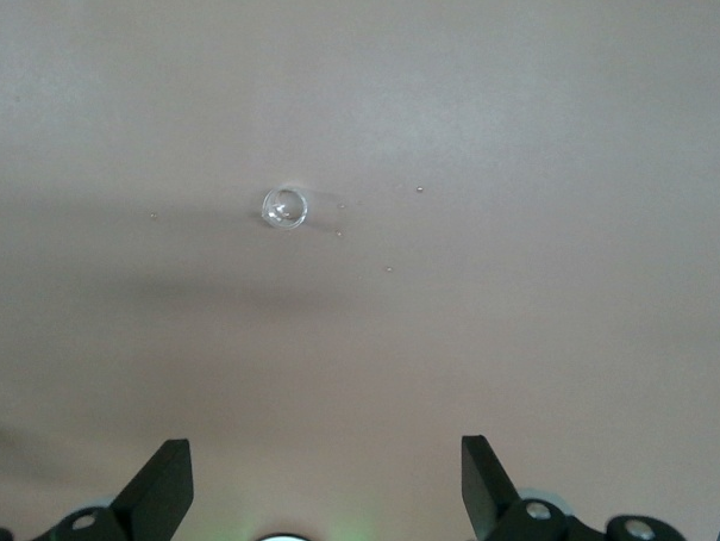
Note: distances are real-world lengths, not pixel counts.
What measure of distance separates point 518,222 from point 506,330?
0.500ft

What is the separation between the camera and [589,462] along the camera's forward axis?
2.297 ft

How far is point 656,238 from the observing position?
0.621m

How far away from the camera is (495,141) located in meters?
0.585

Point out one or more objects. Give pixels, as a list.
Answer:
- small clear glass [286, 207]

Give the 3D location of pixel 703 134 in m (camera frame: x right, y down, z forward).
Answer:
(0.443, -0.175, 0.591)

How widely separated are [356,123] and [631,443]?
2.045 ft

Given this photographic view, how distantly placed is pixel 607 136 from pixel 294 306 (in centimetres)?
46.4

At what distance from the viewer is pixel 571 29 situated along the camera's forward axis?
0.557m

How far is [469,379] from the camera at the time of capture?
662mm

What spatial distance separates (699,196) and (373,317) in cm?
46.4

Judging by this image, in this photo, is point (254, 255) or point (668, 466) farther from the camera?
point (668, 466)

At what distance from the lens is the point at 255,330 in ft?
2.082

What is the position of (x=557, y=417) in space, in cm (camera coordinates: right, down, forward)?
(29.4, 21.9, 68.0)

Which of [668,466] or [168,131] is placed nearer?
[168,131]

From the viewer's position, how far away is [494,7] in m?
0.549

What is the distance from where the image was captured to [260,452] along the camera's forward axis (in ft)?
2.227

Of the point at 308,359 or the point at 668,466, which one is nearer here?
the point at 308,359
